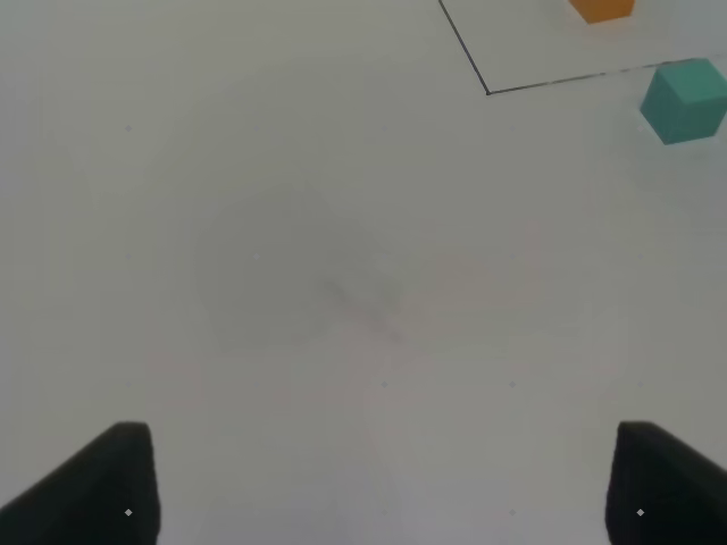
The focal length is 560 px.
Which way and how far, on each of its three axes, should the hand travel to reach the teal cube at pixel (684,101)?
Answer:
19.0 cm right, 3.2 cm up, 26.2 cm forward
